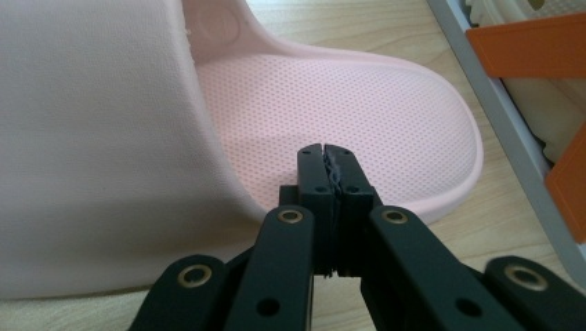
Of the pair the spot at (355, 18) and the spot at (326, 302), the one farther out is the spot at (355, 18).
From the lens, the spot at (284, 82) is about 0.12 m away.
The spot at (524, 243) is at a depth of 0.17 m.
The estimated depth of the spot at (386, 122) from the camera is 0.13 m.
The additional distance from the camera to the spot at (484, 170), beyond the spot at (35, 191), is 0.10 m.
